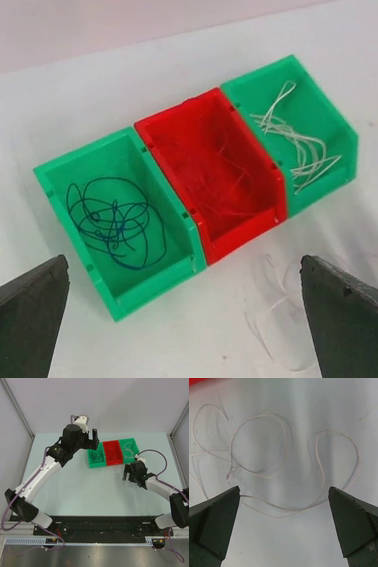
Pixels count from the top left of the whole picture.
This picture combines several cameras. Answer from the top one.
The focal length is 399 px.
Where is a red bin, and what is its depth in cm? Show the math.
Pixel: (164, 127)
Endpoints: (182, 103), (254, 237)
Apparent size = √((254 − 182)² + (237 − 103)²) = 152 px
Physical size ≈ 17.9 cm
Distance from the camera = focal length × physical size ÷ apparent size = 399 × 17.9 ÷ 152 = 47.0 cm
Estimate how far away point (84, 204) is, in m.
0.48
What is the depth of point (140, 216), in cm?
49.6
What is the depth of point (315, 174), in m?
0.54
